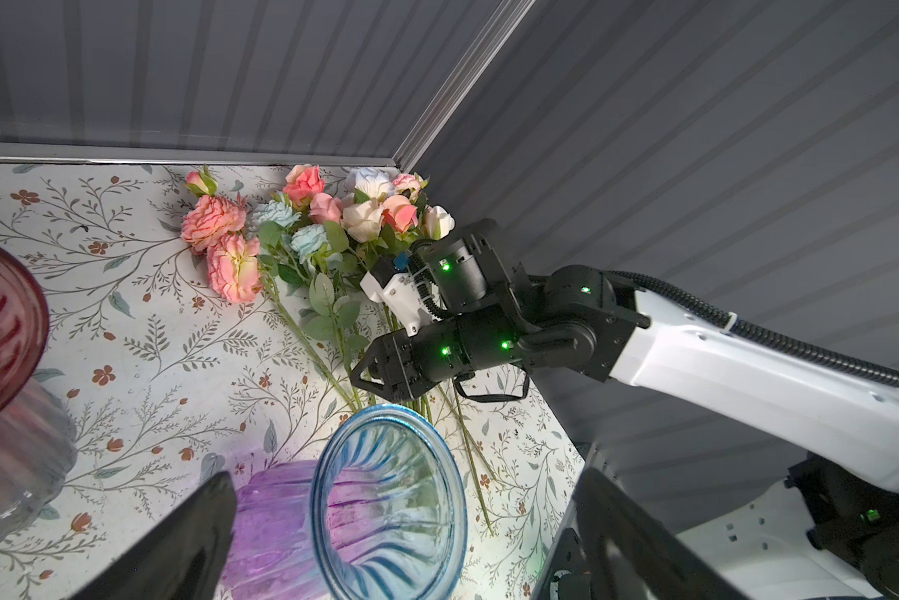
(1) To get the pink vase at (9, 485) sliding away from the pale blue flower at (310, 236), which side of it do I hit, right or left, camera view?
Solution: right
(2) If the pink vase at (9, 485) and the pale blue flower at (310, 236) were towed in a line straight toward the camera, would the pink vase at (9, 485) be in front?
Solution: yes
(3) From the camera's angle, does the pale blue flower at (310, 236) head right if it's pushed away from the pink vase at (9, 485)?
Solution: yes
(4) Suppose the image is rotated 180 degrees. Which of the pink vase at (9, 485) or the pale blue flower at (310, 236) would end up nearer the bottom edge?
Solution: the pale blue flower
